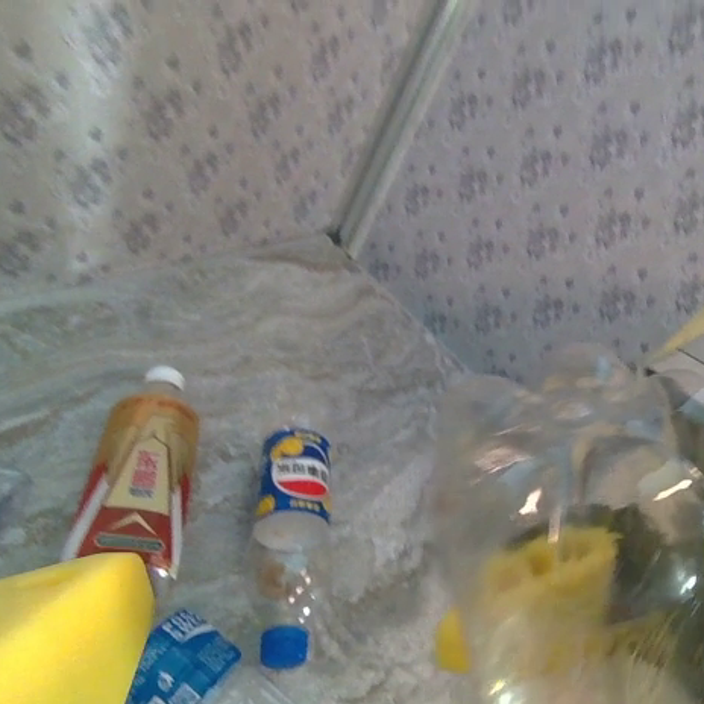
[request] Imagine arms parked at each side of the frame. Which arm, right or left, would need to stretch more to reach the orange-brown labelled bottle at 135,499?
[reply] right
[request] Would moving the blue-labelled bottle at 287,550 a bit to the left, as the camera sees it, bring it sideways closer to the orange-brown labelled bottle at 135,499?
[reply] yes
